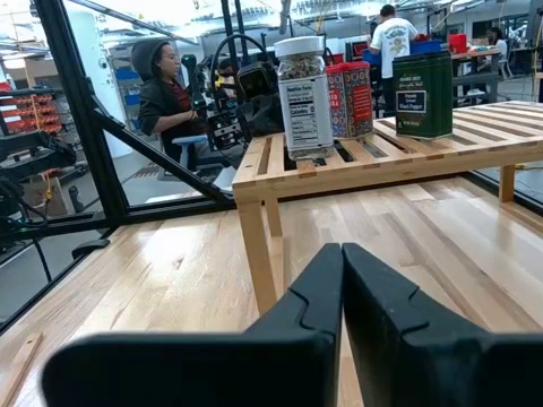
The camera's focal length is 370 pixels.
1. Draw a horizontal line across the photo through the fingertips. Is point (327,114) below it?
no
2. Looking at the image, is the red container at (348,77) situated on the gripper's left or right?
right
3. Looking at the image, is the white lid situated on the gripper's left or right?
left
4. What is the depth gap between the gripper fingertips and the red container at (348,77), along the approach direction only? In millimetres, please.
339 mm
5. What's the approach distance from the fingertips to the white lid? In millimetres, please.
271 mm
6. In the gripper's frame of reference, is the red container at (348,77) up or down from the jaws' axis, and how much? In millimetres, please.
43 mm up
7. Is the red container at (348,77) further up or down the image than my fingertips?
up
